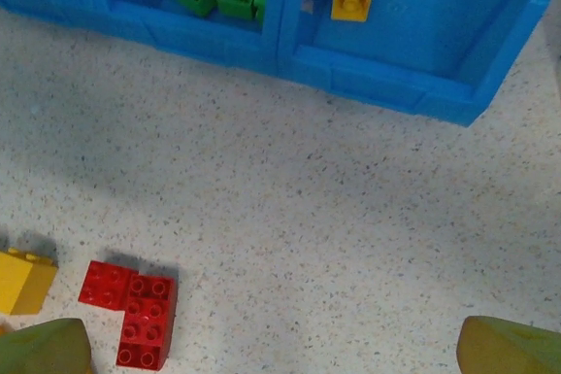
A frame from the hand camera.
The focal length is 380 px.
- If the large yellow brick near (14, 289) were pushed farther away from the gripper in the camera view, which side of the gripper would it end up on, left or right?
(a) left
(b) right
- (a) left
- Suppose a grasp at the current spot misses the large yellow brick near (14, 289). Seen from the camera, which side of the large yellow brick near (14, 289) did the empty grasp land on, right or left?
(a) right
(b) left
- (a) right
